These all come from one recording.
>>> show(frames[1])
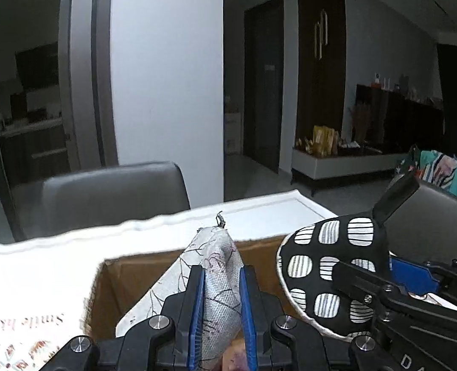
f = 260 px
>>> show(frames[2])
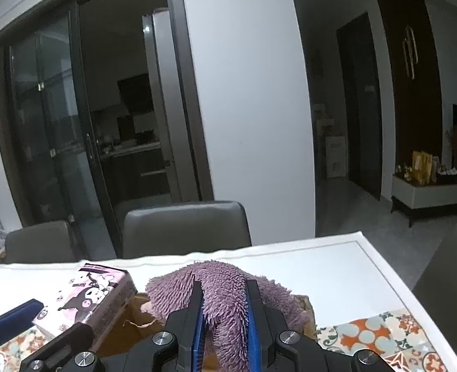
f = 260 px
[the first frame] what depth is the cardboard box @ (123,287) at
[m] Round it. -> approximately 0.2 m
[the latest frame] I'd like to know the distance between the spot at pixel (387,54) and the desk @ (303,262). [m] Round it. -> approximately 2.3 m
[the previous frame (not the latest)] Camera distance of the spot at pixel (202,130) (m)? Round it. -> approximately 1.4 m
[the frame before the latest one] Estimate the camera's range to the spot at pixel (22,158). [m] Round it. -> approximately 2.5 m
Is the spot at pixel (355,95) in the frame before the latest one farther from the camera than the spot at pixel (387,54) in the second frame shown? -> yes
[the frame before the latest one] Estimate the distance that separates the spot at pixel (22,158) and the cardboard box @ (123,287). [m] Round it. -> approximately 3.4 m
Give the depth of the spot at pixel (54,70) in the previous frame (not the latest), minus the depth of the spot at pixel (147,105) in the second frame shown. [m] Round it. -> -0.9 m
